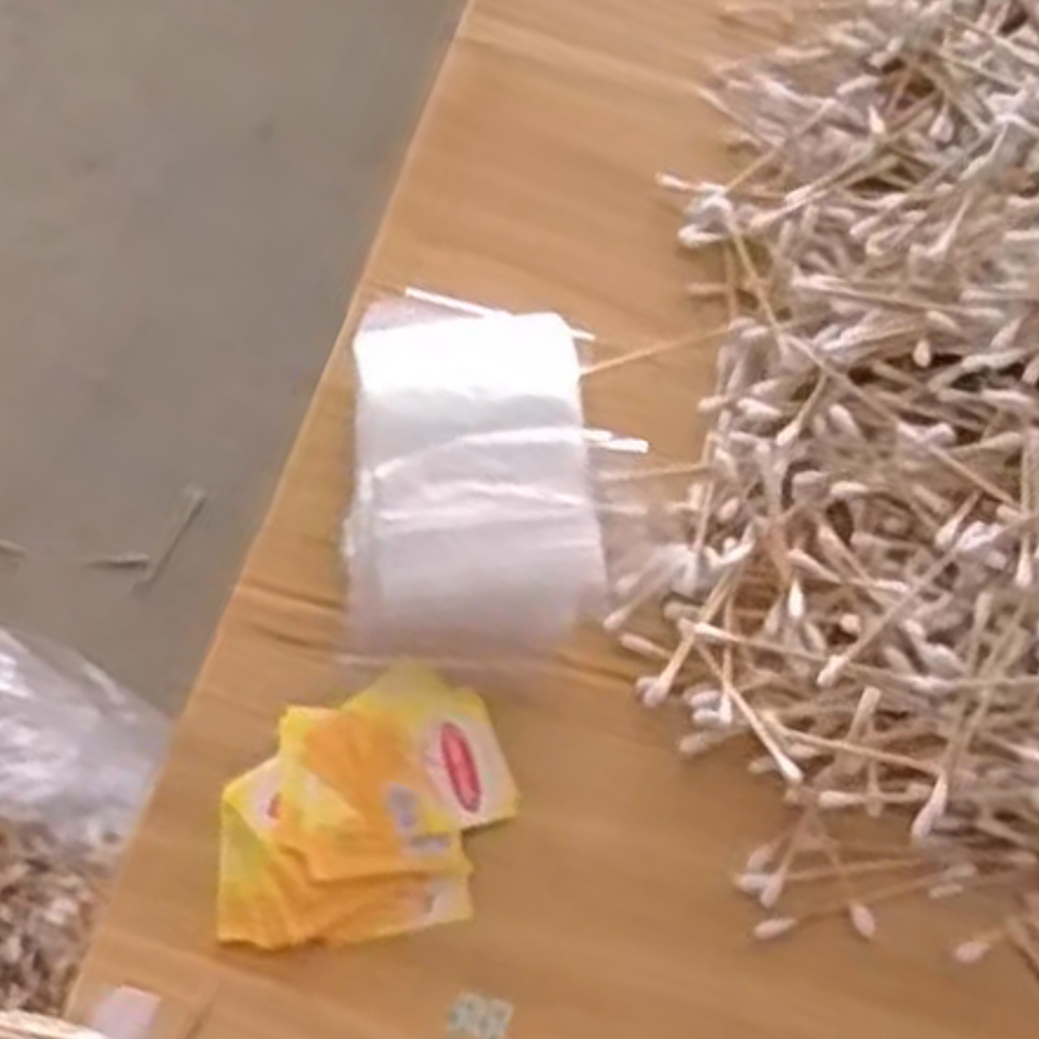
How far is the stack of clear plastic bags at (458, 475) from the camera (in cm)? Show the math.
Opposite edges: (472, 308), (472, 655)
Physical size ≈ 10.6 cm
Size in the image = 655 − 308 = 347 px
Focal length ≈ 1640 px
Distance = focal length × physical size ÷ size in the image = 1640 × 10.6 ÷ 347 = 50.1 cm
